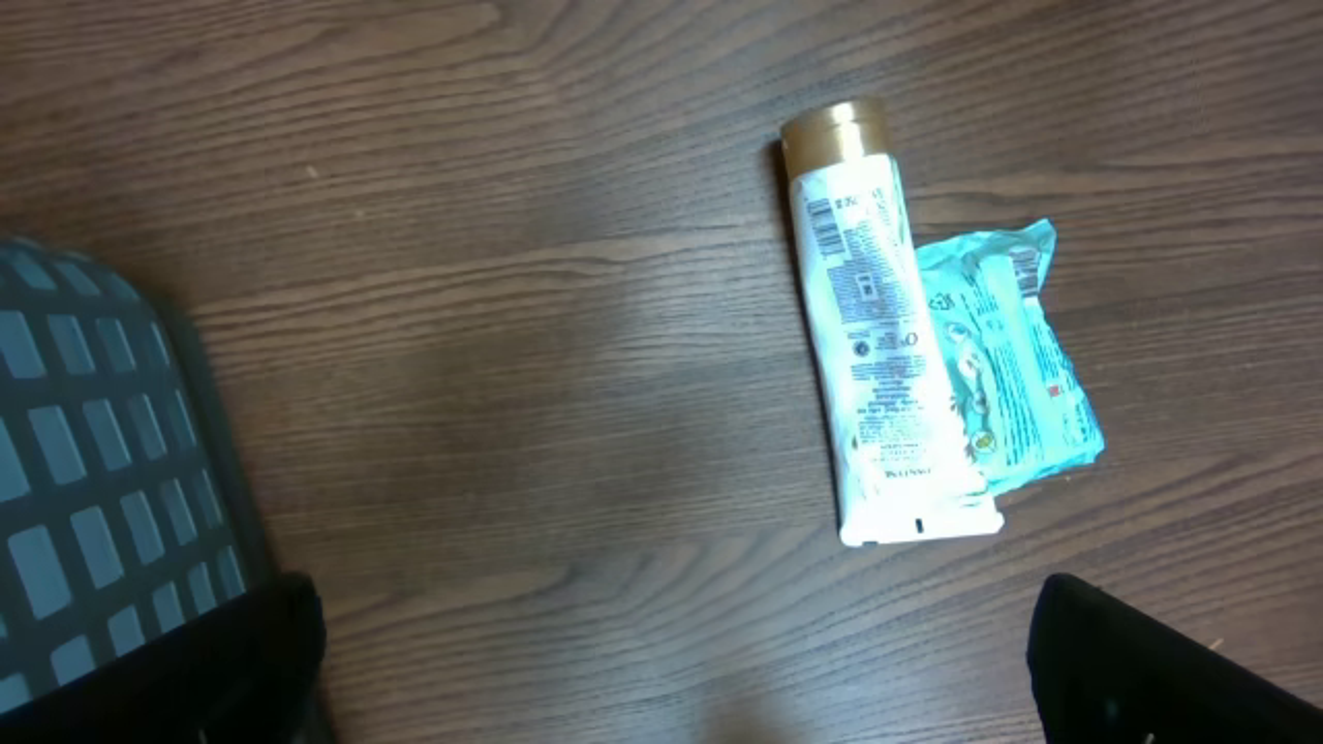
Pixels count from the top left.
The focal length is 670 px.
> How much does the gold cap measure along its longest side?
about 1.8 in
